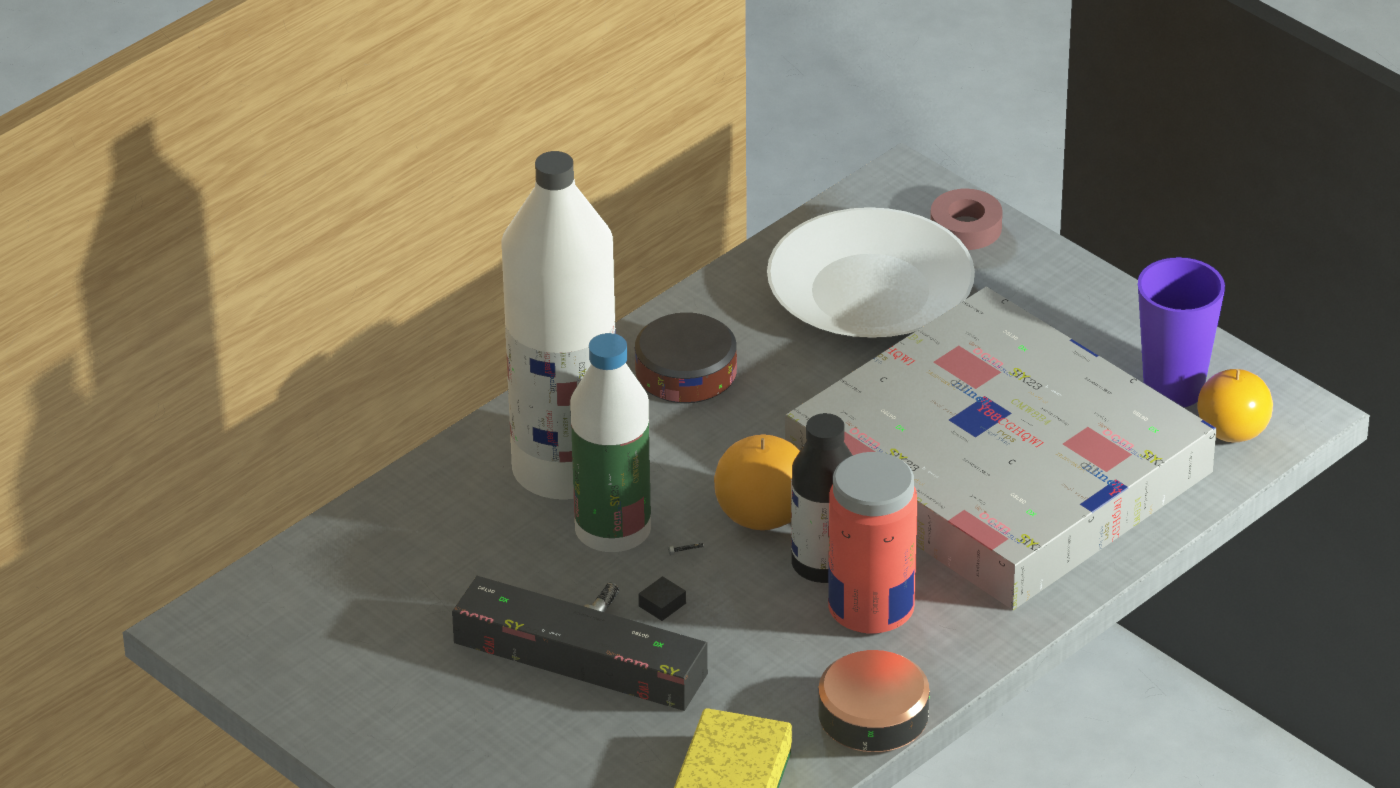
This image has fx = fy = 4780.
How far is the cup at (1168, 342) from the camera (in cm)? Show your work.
Physical size: about 11.3 cm
Edges: (1159, 392), (1186, 258)
Apparent size = sqrt((1186 - 1159)^2 + (392 - 258)^2) = 137 px
Distance from the camera = focal length * physical size / apparent size = 4780 * 11.3 / 137 = 394.3 cm
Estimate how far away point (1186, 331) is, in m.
3.900
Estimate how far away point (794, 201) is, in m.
5.295
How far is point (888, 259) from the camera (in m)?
4.112
